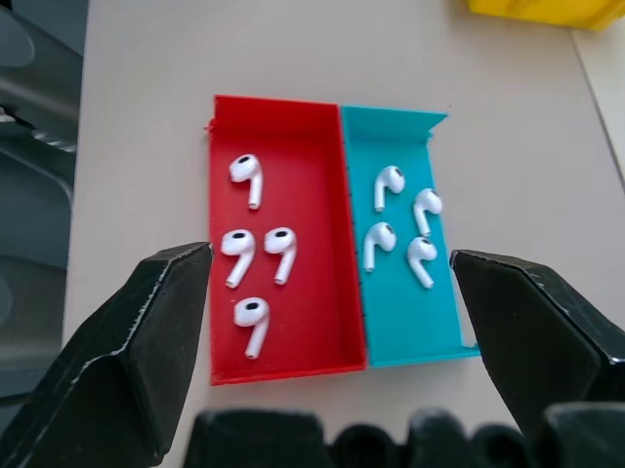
Based on this photo, what's the distance between the surface at column 385, row 140 and the trays located at column 284, row 234?
Answer: 100 mm
Based on this photo, what's the distance between the surface at column 255, row 99 and the surface at column 99, row 319?
Answer: 174 mm
Based on this photo, what's the distance between the surface at column 452, row 227 and the surface at column 562, row 363?
Answer: 197 mm
Based on this photo, what's the distance between the surface at column 486, row 269 and the surface at column 241, row 94?
Answer: 209 mm
Estimate depth: the surface at column 99, row 319.
Answer: 61 mm
Say which is more distant from the camera: the trays located at column 284, row 234 or the surface at column 452, row 227.
Answer: the surface at column 452, row 227
depth of the surface at column 486, row 269
Answer: 84 mm
What's the range from the camera to the surface at column 385, row 140?
Answer: 260 mm
